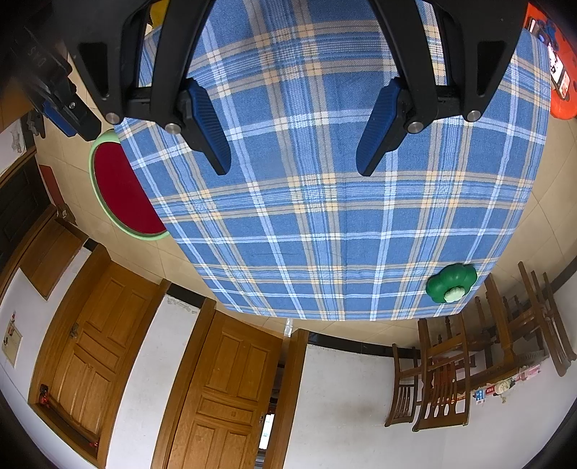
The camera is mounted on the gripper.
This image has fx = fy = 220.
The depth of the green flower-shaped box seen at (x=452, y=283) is 0.274 m.
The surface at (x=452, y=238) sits 0.247 m from the camera.
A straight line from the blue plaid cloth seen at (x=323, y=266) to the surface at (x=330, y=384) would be 1.850 m long.
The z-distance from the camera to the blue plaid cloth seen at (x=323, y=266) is 0.327 m.
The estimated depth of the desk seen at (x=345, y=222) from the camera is 0.264 m.
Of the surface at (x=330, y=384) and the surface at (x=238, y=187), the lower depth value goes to the surface at (x=238, y=187).
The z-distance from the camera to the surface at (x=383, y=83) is 0.148 m.
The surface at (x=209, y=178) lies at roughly 0.249 m from the camera.
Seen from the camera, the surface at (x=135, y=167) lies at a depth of 0.251 m.
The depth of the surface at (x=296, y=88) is 0.167 m.
